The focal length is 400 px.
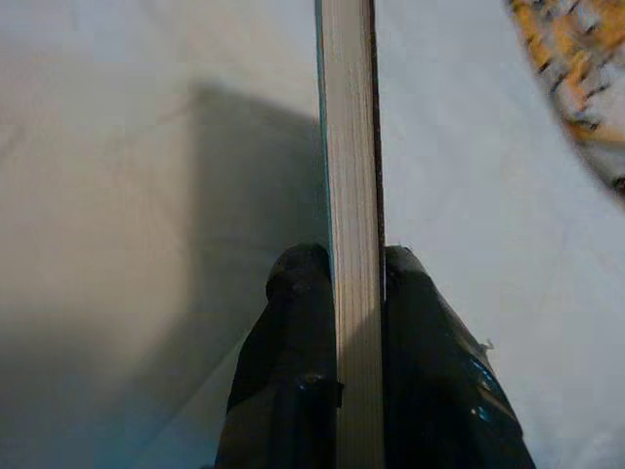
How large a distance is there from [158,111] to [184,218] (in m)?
0.052

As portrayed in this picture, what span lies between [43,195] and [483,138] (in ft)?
1.059

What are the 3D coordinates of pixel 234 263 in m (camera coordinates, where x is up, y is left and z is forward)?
(-0.010, 0.032, 0.156)

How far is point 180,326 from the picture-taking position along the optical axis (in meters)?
0.136

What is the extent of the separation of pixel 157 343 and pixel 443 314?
98 millimetres

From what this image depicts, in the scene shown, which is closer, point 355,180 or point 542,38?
point 355,180

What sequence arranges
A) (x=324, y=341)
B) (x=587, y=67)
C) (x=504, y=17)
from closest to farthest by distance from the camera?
(x=324, y=341)
(x=504, y=17)
(x=587, y=67)

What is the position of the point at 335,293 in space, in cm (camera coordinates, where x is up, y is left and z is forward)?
(-1.1, -0.4, 7.5)

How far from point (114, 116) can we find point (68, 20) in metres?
0.049

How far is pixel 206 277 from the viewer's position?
14.8cm

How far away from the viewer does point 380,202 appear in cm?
7.9

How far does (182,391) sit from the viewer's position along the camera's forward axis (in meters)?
0.126

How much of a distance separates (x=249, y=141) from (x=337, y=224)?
12.5 cm

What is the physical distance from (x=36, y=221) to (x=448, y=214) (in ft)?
0.754

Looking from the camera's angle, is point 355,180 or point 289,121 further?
point 289,121

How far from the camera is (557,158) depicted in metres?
0.413

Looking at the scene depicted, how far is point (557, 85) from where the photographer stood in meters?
0.480

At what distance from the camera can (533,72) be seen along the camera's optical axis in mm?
462

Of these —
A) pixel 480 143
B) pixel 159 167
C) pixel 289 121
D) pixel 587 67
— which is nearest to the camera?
pixel 159 167

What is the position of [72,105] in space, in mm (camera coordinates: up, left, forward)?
(50, 92, 149)

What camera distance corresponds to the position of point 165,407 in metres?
0.123

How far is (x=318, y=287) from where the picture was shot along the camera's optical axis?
0.249 feet

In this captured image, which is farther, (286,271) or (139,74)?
(139,74)
